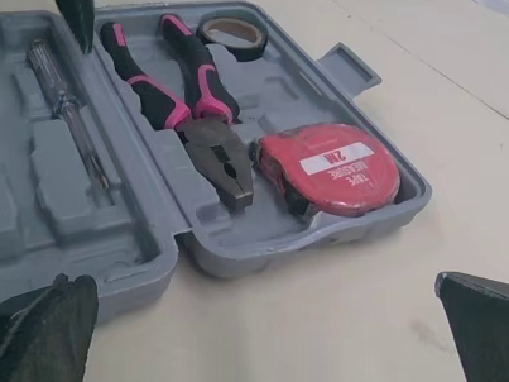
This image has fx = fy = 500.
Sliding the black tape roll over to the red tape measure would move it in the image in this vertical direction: down.
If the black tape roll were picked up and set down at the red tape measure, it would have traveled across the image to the right.
